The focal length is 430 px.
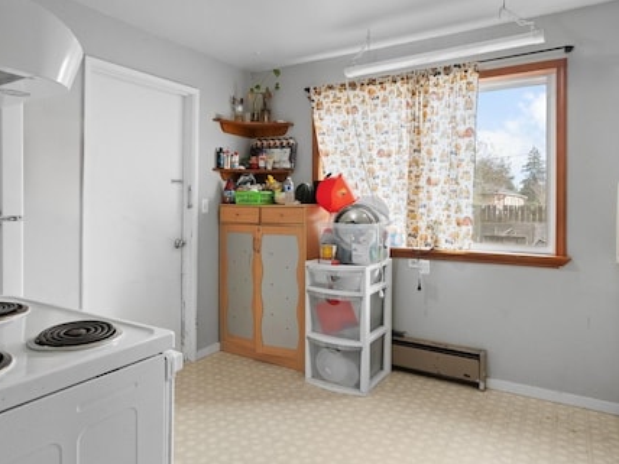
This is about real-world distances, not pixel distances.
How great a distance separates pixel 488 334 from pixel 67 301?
270cm

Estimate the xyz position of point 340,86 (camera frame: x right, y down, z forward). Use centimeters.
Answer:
(24, -113, 332)

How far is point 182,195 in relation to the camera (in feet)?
11.2

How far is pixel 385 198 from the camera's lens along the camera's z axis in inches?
127

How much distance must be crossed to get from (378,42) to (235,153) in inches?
57.3

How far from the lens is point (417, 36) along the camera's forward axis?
119 inches

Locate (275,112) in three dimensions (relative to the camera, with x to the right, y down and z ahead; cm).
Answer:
(-30, -105, 375)

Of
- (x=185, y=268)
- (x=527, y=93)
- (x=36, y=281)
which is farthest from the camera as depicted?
(x=185, y=268)

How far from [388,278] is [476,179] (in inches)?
37.1

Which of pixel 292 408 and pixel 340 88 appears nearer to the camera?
pixel 292 408

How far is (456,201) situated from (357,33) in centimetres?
135

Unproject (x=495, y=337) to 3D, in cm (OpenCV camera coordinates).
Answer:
(125, 71, 293)

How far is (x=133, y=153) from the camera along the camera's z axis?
9.91 feet

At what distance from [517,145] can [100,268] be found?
2900 mm

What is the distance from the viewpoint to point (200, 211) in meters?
3.46

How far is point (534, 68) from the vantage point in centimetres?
272

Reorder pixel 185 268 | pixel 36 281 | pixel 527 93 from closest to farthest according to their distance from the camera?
pixel 36 281 → pixel 527 93 → pixel 185 268

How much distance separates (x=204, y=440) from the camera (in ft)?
7.41

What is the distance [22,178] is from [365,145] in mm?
2213

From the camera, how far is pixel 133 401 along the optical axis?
1.09 metres

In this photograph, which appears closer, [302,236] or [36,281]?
[36,281]

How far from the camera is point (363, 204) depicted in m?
3.06
